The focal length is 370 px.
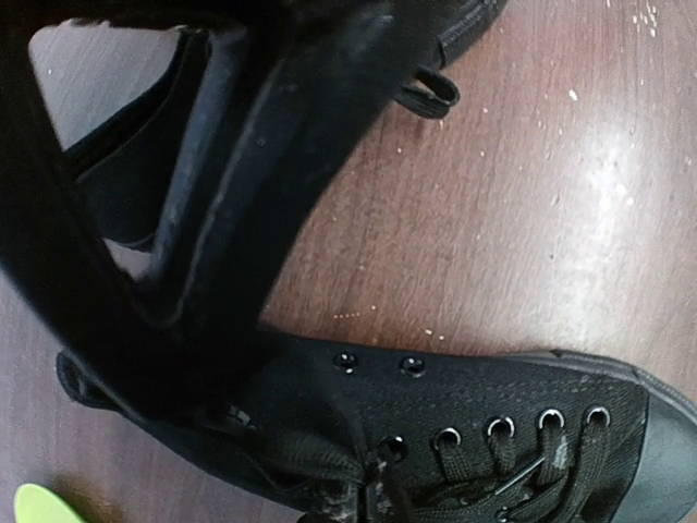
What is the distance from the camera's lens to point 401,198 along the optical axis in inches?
6.08

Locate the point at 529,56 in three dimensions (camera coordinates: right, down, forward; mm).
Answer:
(87, -109, 149)

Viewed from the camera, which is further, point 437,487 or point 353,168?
point 353,168

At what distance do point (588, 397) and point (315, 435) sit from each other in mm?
86

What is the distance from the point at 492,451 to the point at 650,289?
110mm

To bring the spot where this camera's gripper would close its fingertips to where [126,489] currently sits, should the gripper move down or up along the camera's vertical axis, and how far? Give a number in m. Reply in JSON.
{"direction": "down", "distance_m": 0.081}

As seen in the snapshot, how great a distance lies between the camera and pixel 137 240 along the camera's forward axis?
140mm

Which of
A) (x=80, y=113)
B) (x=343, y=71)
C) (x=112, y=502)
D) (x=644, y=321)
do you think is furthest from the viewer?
(x=80, y=113)

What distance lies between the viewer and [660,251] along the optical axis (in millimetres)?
131

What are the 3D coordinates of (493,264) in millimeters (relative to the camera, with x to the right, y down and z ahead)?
(56, -3, 145)

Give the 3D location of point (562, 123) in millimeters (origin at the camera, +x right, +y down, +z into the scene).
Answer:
(96, -70, 144)

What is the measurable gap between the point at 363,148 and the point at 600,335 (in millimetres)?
135

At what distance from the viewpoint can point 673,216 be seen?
0.428 ft

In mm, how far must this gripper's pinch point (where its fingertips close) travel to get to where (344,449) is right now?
8

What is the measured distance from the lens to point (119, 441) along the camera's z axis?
17.1 centimetres

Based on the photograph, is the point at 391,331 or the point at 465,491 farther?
the point at 391,331

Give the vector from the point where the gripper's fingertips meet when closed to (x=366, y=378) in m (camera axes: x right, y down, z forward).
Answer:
(0.001, -0.022, 0.012)

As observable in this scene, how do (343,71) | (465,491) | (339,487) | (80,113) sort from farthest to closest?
(80,113)
(465,491)
(339,487)
(343,71)

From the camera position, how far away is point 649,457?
0.276 feet

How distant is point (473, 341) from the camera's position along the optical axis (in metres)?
0.144

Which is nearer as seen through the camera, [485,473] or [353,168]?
[485,473]

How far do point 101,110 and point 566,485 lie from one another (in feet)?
1.057

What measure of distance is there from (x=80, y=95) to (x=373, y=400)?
0.298 meters

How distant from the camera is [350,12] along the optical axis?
34 mm

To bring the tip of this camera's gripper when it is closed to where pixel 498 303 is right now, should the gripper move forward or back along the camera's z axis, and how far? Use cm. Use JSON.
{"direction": "forward", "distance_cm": 5.1}

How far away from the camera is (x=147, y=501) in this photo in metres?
0.165
